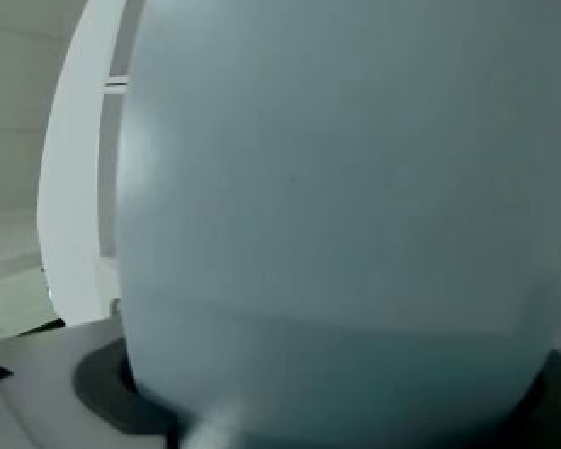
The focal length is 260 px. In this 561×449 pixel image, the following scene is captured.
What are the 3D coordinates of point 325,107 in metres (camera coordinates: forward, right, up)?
(0.043, 0.008, 0.021)

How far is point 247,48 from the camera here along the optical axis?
4.6 centimetres

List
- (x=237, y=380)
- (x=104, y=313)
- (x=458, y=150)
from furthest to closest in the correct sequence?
1. (x=104, y=313)
2. (x=237, y=380)
3. (x=458, y=150)

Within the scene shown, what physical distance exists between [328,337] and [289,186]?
0.108ft

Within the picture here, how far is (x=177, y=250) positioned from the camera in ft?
0.203

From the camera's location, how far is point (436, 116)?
0.037 meters

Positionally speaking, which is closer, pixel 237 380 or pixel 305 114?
pixel 305 114

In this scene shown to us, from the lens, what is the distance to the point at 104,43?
522 millimetres

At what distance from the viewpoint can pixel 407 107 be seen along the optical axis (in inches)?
1.50

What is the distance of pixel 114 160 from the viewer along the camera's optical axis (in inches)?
22.90

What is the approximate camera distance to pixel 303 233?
0.163 feet

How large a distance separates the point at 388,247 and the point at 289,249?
1.9cm

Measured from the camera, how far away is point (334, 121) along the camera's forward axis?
43 millimetres

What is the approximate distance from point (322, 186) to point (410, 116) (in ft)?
0.067

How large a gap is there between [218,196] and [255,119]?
18mm

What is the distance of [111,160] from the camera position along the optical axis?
0.575 meters

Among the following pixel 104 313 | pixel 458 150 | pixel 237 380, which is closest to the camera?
pixel 458 150

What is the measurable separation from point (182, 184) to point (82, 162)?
753 mm

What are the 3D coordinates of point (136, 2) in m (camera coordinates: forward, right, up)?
(0.434, -0.354, 0.489)

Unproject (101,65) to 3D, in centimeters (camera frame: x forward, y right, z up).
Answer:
(53.1, -47.9, 38.5)

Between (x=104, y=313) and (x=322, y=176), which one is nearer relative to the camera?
(x=322, y=176)

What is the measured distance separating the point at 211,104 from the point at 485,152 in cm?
5.5
